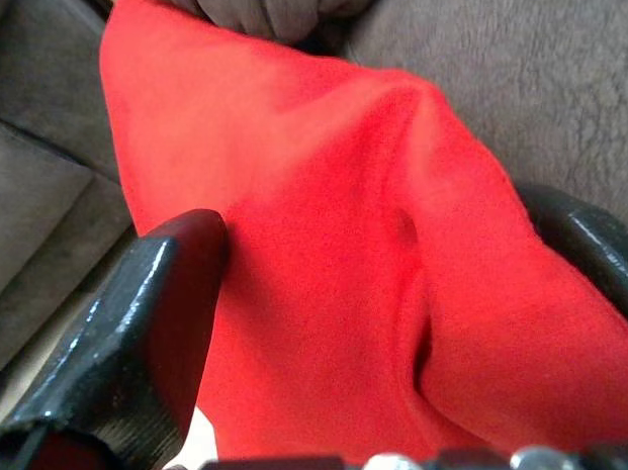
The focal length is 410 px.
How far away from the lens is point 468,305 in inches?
2.64

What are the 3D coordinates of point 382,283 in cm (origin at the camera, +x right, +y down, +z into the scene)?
(1.4, 1.0, 8.4)

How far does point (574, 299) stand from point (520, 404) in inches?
0.74

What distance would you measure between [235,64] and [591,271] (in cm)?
11.2

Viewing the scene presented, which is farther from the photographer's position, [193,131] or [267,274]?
[193,131]

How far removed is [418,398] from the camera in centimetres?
7.9

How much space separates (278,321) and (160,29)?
0.164 meters

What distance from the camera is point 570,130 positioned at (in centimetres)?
12.1

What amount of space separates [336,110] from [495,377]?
61 millimetres

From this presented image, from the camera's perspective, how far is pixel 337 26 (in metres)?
0.206

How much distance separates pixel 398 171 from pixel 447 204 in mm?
14

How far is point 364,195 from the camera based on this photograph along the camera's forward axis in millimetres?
86

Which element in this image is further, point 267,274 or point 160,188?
point 160,188

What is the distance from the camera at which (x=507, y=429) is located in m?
0.069

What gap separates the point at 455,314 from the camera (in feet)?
0.225

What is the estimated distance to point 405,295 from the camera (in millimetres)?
80

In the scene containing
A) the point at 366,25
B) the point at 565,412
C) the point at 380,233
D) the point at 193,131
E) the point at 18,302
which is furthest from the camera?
the point at 18,302

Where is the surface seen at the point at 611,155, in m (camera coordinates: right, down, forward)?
(0.082, -0.022, 0.113)

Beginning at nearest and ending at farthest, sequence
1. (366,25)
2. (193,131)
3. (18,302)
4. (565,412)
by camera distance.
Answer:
(565,412) → (193,131) → (366,25) → (18,302)

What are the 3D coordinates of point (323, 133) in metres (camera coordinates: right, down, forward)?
(0.002, -0.022, 0.088)

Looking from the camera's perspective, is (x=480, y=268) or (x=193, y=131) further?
(x=193, y=131)

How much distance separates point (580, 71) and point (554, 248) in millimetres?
78

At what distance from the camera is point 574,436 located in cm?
6.3
